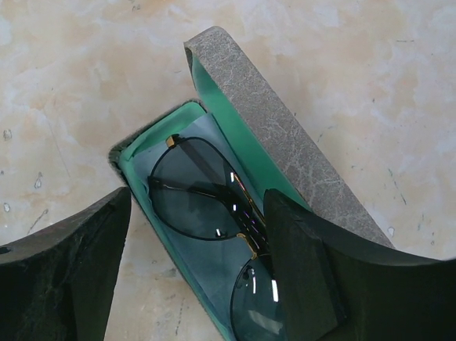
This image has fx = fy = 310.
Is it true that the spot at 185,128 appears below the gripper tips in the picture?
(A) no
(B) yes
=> (A) no
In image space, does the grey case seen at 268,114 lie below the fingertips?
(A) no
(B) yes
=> (A) no
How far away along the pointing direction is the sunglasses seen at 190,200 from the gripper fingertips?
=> 1.2 centimeters
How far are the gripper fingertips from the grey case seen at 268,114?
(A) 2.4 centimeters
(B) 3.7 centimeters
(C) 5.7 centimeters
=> (C) 5.7 centimeters
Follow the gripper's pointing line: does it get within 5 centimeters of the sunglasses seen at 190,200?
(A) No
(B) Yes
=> (B) Yes
